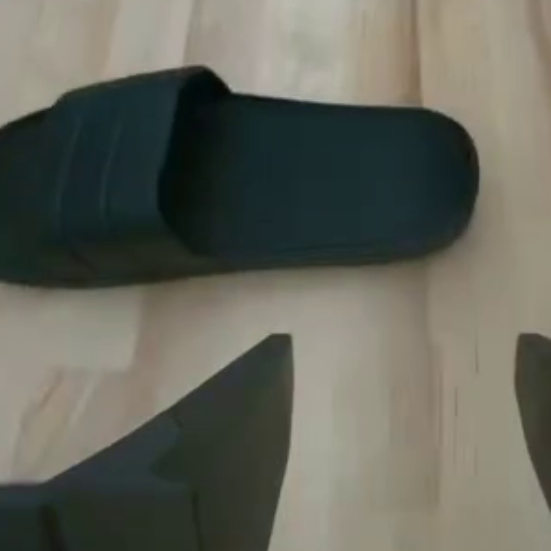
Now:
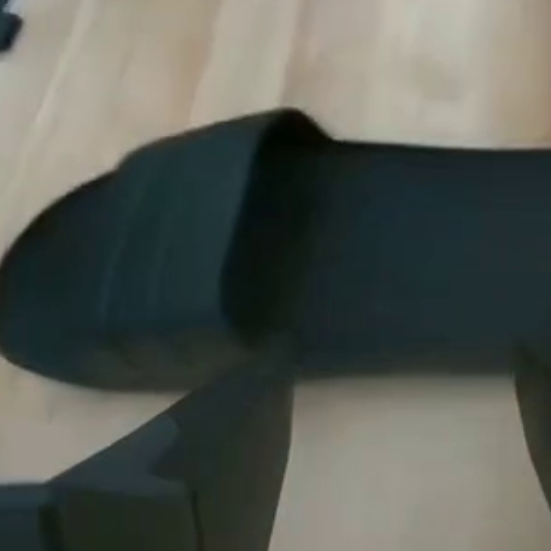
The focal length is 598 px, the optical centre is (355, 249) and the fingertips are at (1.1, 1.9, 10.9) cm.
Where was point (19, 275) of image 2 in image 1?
out of view
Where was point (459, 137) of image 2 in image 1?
[329, 95]
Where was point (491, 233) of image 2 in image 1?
[351, 165]
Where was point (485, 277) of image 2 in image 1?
[347, 197]
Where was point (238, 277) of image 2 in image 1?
[168, 193]
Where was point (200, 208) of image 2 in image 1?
[137, 140]
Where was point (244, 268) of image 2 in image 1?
[171, 187]
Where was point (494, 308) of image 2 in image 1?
[353, 219]
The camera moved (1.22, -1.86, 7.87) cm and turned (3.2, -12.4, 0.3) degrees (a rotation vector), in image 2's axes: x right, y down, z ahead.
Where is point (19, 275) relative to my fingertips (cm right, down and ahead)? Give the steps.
Same point in image 1: out of view, so can't triangulate
Depth: about 22.8 cm
Right of the camera: about -13.0 cm
Down from the camera: about 1.0 cm
From the fingertips = (right, down, depth) - fingertips = (-13.0, 1.0, 22.8) - (1.1, 1.9, 10.9) = (-14.1, -0.9, 11.9) cm
Between the fingers? no
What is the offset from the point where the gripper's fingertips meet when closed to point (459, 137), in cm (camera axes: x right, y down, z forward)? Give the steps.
Same point in image 1: (329, 95)
Lens distortion: small
Corrected for the turn = (329, 95) rotated by (-3.2, 12.4, -0.3) degrees = (458, 128)
Disparity in y = 128 - 137 = -9 px, too small to triangulate
Depth: about 25.4 cm
Right of the camera = (x - centre x) * depth / focal length = (459 - 355) * 25.4 / 598 = 4.4 cm
Down from the camera = (y - centre y) * depth / focal length = (137 - 249) * 25.4 / 598 = -4.8 cm
From the fingertips = (right, down, depth) - fingertips = (4.4, -4.8, 25.4) - (1.1, 1.9, 10.9) = (3.3, -6.7, 14.5) cm
Between the fingers? no
